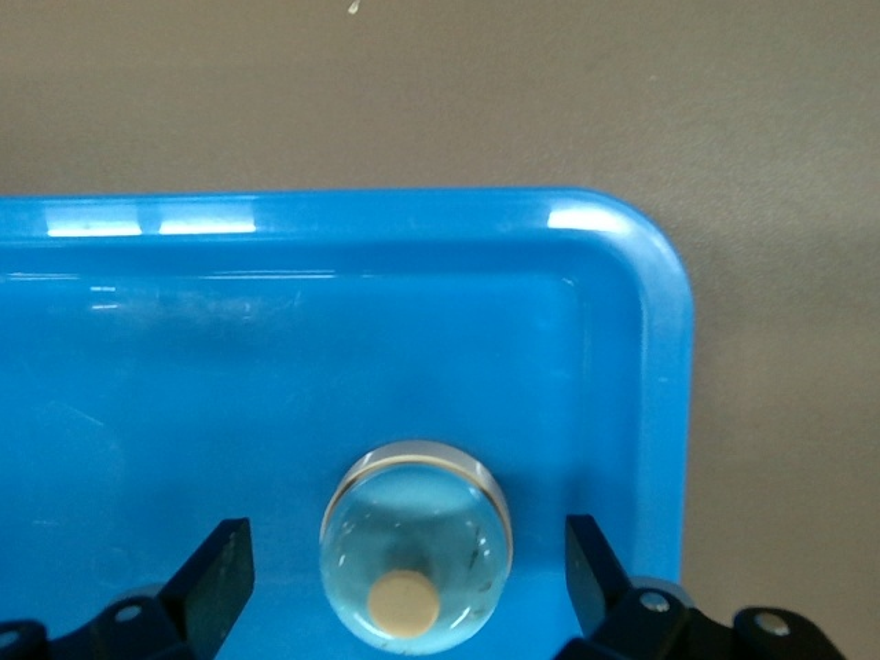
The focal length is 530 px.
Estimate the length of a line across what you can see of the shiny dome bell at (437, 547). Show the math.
True span ≈ 6.0 cm
Edge pixels: (319, 547), (513, 547)
Span in the image = 513 - 319 = 194 px
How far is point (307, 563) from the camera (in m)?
0.192
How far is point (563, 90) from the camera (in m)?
0.168
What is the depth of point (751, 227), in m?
0.170
